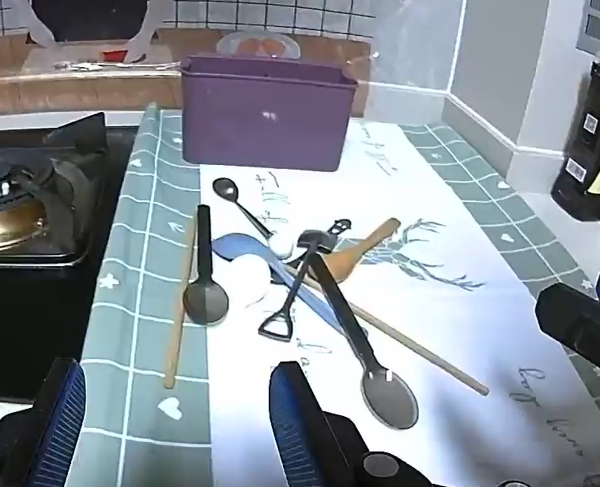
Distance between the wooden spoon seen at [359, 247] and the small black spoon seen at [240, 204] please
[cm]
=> 12.2 cm
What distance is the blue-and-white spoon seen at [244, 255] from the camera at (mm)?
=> 379 mm
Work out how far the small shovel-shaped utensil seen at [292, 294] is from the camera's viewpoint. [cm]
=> 36.2 cm
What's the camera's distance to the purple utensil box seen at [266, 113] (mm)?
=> 505 mm
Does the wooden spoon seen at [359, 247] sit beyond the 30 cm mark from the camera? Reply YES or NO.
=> YES
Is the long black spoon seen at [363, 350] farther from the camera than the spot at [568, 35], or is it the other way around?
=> The spot at [568, 35]
